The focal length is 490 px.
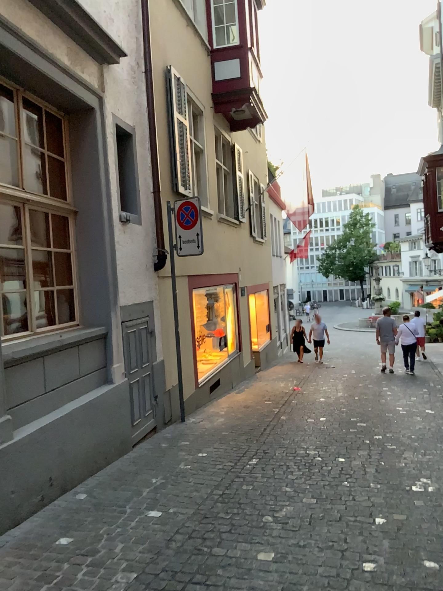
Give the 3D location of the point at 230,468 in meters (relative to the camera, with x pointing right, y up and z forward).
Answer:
(0.10, -1.71, 4.69)

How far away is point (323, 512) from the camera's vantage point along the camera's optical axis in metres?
3.61

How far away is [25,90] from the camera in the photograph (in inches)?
180

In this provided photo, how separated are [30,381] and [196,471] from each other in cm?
179

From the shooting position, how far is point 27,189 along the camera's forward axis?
4684 millimetres

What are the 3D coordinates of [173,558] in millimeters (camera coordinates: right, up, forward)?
(-291, -1655, 3023)

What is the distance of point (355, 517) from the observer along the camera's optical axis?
11.5 ft

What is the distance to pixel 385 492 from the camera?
13.1 feet

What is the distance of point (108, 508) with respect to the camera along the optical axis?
12.5 feet

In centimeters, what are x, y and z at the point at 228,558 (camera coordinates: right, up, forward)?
(5, -164, 299)

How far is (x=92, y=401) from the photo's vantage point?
4.67m

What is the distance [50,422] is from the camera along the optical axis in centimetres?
397

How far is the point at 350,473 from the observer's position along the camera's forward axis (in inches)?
175

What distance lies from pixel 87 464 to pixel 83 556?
1.52 meters

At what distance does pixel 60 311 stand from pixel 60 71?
2.24 m
